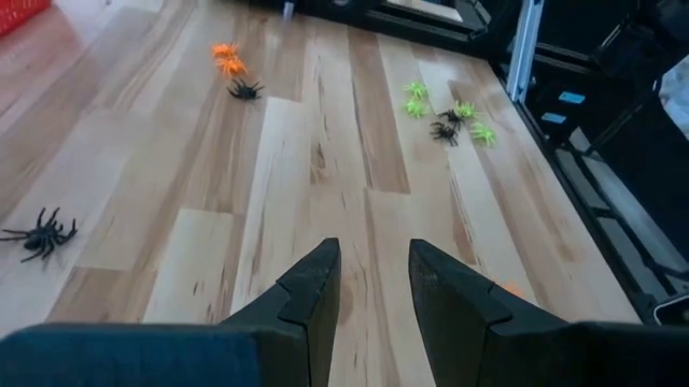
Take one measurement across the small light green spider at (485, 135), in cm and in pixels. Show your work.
True size ~ 2.9 cm
Edge pixels: (473, 127), (494, 141)
Size in the image = sqrt((494 - 473)**2 + (141 - 127)**2) = 25 px
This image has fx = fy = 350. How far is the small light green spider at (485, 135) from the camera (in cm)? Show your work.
Distance from the camera = focal length * true size / size in the image = 350 * 2.9 / 25 = 40.6 cm
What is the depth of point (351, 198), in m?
0.282
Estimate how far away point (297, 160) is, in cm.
29.3
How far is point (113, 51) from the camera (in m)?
0.320
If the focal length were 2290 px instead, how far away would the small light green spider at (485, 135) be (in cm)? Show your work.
Distance from the camera = focal length * true size / size in the image = 2290 * 2.9 / 25 = 265.6 cm
